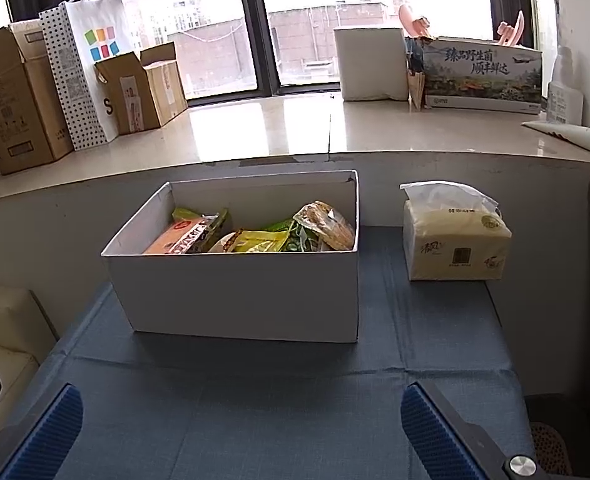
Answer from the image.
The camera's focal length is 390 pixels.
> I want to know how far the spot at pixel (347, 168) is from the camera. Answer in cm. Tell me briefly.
About 57.8 centimeters from the camera.
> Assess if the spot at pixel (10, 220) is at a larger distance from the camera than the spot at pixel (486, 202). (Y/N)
Y
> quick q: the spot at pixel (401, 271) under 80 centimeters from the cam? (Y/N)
Y
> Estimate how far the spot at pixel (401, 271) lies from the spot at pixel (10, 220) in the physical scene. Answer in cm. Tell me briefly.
Approximately 81.8 centimeters.
